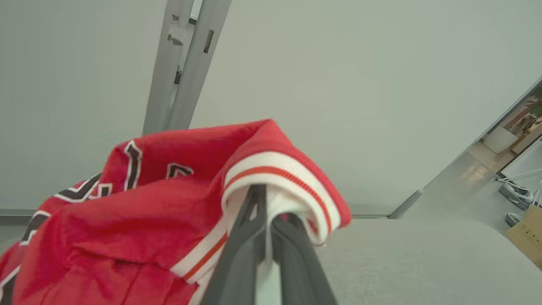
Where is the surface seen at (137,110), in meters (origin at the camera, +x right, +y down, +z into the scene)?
(-0.223, -0.070, 0.420)

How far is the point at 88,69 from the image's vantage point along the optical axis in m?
0.355

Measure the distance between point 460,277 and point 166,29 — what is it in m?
0.602

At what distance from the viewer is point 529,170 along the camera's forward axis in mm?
2717

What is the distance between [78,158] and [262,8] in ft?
1.313

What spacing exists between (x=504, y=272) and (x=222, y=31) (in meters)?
0.704

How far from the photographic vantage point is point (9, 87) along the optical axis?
1.079 ft

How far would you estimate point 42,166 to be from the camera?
0.418m

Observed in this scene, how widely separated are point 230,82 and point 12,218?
53.4 cm

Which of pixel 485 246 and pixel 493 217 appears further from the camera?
pixel 493 217

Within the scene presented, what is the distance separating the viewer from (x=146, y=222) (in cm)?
14.4

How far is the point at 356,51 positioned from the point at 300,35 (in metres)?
0.125

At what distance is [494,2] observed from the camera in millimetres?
537

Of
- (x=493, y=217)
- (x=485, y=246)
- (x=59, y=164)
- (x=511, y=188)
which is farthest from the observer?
(x=511, y=188)

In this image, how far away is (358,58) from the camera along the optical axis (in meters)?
0.510

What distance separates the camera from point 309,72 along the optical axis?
0.492m

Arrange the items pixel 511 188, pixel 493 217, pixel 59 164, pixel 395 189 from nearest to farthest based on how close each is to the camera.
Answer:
pixel 59 164, pixel 395 189, pixel 493 217, pixel 511 188

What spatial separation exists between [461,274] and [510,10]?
22.43 inches

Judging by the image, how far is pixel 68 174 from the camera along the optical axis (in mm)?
446

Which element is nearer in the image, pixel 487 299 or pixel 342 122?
pixel 487 299

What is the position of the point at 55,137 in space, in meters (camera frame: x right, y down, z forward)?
(-0.352, -0.025, 0.396)

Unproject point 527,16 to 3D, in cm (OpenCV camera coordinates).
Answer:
(59.1, -31.5, 59.9)
